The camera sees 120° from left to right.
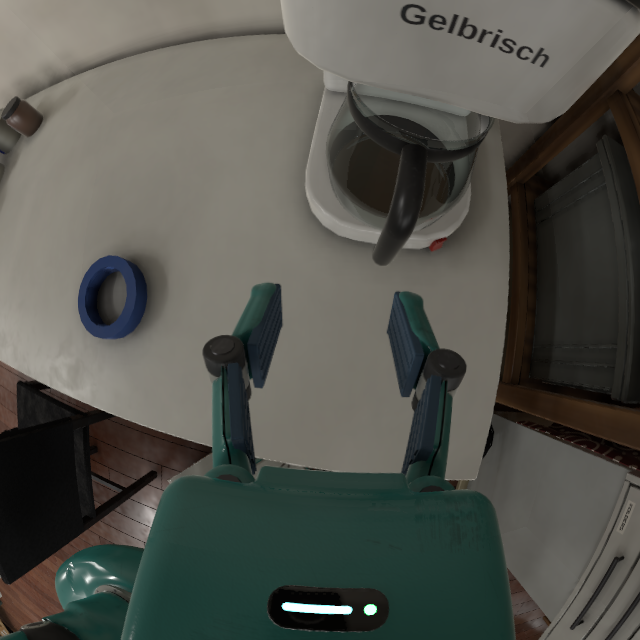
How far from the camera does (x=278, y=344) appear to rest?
1.020 ft

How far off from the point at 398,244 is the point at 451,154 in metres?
0.068

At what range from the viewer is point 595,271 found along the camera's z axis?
367 mm

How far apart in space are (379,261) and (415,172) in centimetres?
8.2

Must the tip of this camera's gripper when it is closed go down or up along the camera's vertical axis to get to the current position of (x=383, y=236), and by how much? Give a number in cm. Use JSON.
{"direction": "up", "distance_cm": 5.4}

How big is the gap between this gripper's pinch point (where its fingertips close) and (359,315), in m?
0.178

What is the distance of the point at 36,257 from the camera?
0.332 metres

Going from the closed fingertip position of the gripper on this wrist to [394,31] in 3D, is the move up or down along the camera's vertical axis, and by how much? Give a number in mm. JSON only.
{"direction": "up", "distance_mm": 112}

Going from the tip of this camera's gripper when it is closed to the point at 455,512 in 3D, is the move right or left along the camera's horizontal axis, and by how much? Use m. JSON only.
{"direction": "right", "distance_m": 0.019}

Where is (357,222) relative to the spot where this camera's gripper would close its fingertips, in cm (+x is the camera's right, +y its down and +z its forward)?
(2.9, -9.5, 14.4)

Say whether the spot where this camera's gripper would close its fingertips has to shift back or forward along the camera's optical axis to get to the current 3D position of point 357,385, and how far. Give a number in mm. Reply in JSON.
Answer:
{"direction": "forward", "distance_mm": 169}

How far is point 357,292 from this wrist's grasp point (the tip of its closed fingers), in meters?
0.181

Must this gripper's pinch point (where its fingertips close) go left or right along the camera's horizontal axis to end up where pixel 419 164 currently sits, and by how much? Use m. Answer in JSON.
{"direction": "right", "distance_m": 0.049}

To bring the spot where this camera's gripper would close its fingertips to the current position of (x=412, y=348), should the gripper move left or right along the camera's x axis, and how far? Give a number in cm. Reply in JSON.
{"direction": "right", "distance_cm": 2.6}

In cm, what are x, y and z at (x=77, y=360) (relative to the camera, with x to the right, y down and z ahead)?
(-32.5, 5.4, 31.7)

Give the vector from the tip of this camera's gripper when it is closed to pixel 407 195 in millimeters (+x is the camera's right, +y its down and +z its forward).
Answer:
(40, -69, 15)

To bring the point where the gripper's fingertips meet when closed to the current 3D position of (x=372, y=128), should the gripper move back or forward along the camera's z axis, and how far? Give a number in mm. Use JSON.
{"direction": "forward", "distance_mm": 21}

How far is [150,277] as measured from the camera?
321mm

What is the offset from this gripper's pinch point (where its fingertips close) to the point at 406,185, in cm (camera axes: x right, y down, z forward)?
(4.0, -7.5, 1.4)
